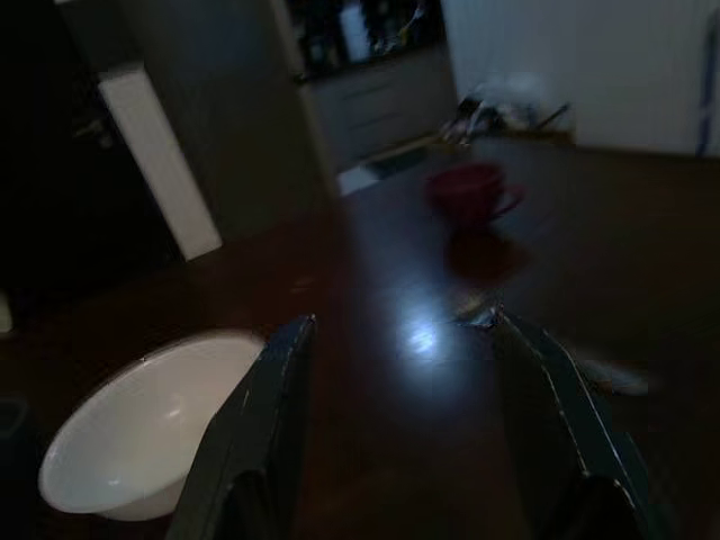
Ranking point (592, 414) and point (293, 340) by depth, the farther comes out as point (293, 340).
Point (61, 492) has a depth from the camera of 282 mm.
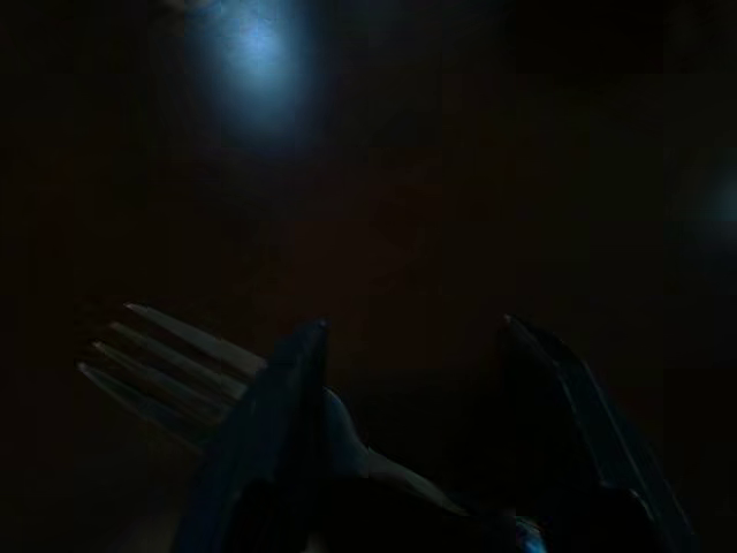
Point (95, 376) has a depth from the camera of 115 mm.
